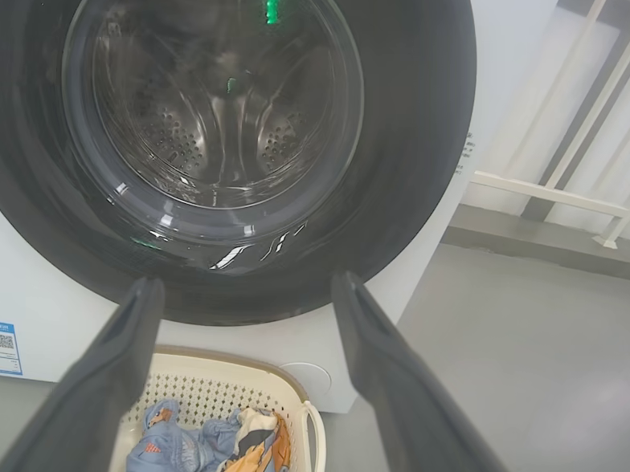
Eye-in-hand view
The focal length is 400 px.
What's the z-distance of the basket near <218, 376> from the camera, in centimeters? 54.2 cm
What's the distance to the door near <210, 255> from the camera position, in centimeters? 43.7 cm
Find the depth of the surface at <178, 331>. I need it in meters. 0.510 m
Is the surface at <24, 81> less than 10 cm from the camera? No
